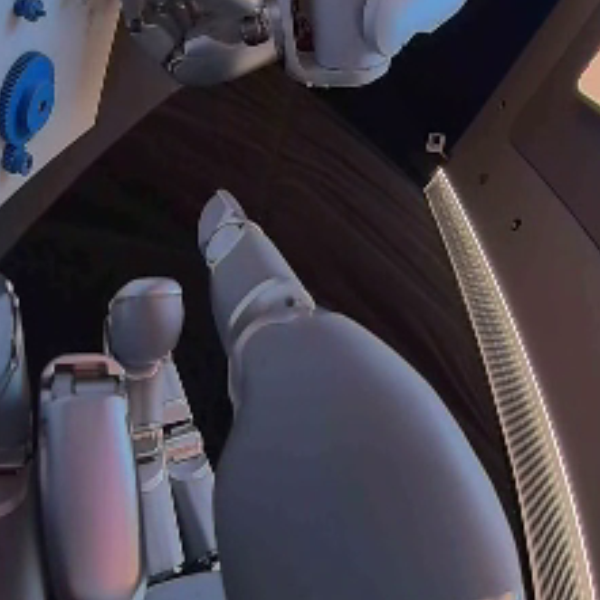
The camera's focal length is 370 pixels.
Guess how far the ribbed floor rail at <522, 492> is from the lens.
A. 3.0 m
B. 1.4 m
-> B.
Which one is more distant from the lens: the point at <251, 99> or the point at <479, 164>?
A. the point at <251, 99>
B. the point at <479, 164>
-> B.
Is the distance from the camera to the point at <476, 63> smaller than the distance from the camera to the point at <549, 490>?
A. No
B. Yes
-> A.
